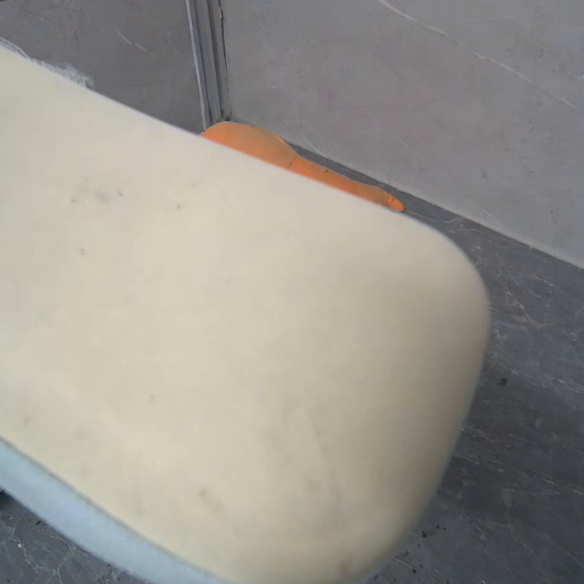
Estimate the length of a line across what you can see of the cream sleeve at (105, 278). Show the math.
True size ~ 8.7 cm
Opposite edges: (11, 496), (172, 126)
Size in pixels = sqrt((172 - 11)**2 + (496 - 126)**2) = 404 px
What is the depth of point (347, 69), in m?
0.54
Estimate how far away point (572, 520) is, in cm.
29.0
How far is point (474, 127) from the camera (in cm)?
46.3
